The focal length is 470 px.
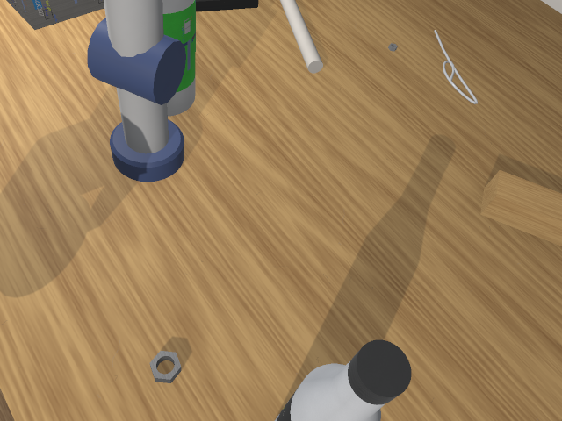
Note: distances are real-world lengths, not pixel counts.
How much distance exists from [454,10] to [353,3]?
8.40 inches

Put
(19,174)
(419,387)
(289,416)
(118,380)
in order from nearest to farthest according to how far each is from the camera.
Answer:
1. (289,416)
2. (118,380)
3. (419,387)
4. (19,174)

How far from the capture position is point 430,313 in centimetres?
53.0

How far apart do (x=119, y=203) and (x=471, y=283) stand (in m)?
0.432

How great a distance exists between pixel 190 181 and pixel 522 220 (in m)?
0.432

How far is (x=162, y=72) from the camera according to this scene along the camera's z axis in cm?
45.3

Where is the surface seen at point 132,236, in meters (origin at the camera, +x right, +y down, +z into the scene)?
(-0.168, 0.029, 0.527)

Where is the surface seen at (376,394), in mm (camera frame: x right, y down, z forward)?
(48, 94, 237)

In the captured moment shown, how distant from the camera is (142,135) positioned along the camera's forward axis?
528 millimetres

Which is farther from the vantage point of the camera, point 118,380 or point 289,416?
point 118,380

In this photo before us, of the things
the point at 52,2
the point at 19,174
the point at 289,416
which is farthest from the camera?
the point at 52,2

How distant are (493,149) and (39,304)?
0.642 m

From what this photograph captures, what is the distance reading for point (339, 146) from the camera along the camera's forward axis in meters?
0.659

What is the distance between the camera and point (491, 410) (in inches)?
18.78

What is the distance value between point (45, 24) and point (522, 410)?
31.90 inches

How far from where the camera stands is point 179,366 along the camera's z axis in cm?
44.0

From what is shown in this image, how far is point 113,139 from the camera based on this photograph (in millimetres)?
558

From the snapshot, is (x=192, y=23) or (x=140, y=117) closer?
(x=140, y=117)

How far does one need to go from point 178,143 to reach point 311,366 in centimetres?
30.3

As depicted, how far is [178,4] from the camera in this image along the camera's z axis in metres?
0.516

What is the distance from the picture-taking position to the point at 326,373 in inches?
12.11

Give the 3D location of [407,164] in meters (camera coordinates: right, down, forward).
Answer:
(0.180, -0.065, 0.660)
